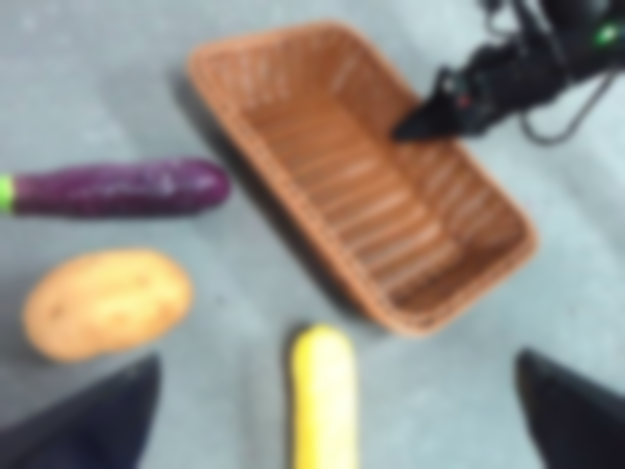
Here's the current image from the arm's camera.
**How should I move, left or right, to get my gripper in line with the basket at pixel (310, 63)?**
The basket at pixel (310, 63)? left.

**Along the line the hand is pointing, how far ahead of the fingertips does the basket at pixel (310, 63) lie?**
I'd say 17.4 inches.

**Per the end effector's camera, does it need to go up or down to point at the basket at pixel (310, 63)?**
The answer is up.

